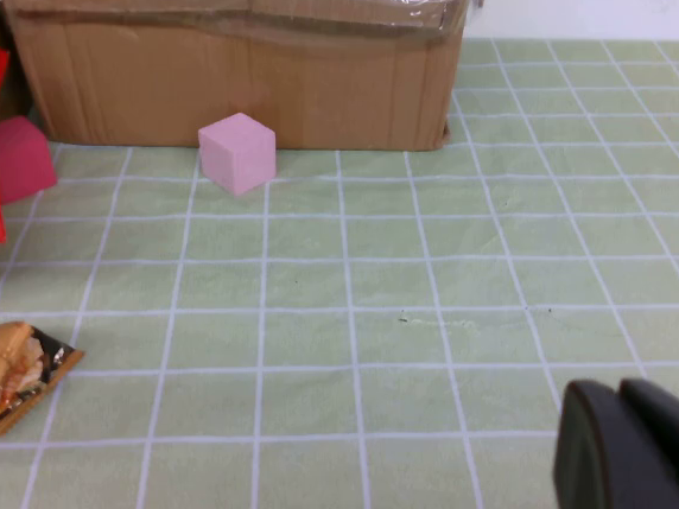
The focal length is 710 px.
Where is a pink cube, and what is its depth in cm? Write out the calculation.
Pixel: (238, 153)
Edges: (202, 169), (276, 138)
Apparent span = √((276 - 202)² + (169 - 138)²) = 80 px
Actual span ≈ 4.9 cm
Depth = focal length × actual span / apparent span = 710 × 4.9 / 80 = 43.5 cm
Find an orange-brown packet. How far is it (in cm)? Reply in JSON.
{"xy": [8, 373], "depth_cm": 30.6}
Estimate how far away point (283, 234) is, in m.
0.400
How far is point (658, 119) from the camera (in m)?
0.505
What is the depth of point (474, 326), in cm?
35.5
